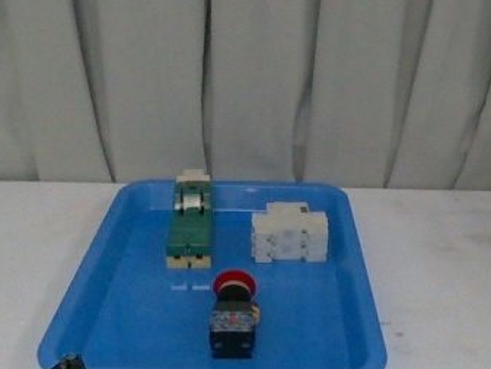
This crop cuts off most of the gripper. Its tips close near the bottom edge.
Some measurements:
how much further forward from the gripper tips to the blue tray at (x=134, y=317)
(Unit: centimeters) Just the number.
34.3
Which way is the blue tray at (x=134, y=317) from the gripper, left or right?
left
